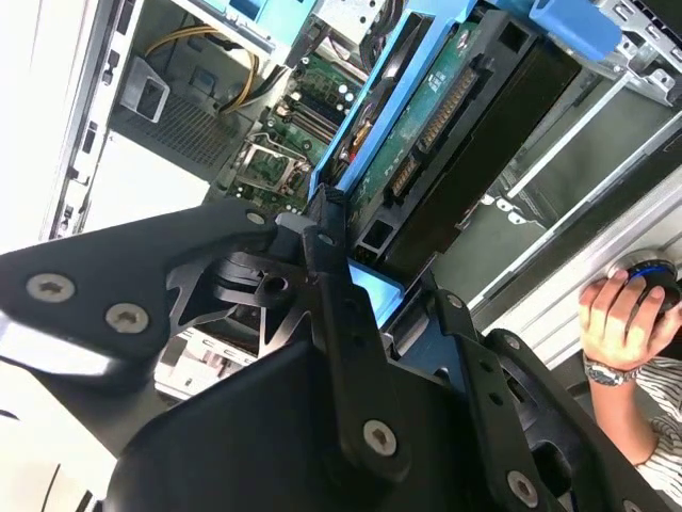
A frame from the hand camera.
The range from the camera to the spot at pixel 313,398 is 7.3cm.
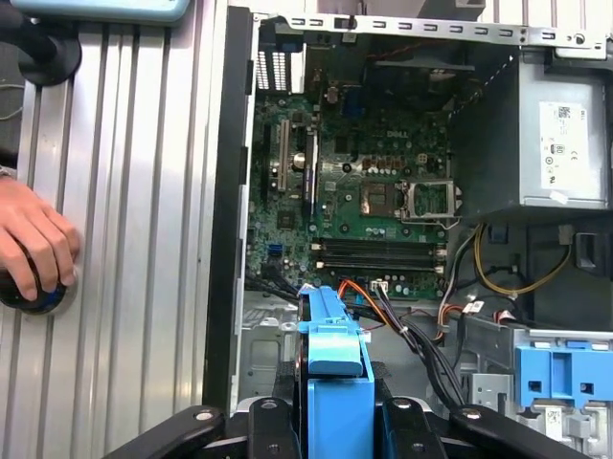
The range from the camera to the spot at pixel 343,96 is 45.4cm.
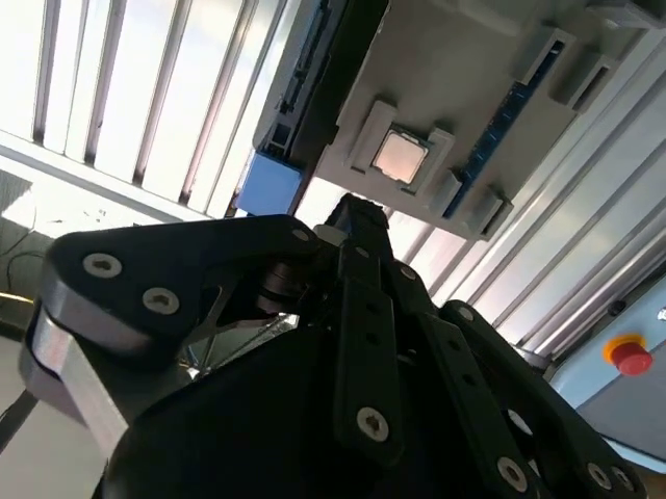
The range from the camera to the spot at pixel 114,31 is 28.5cm.
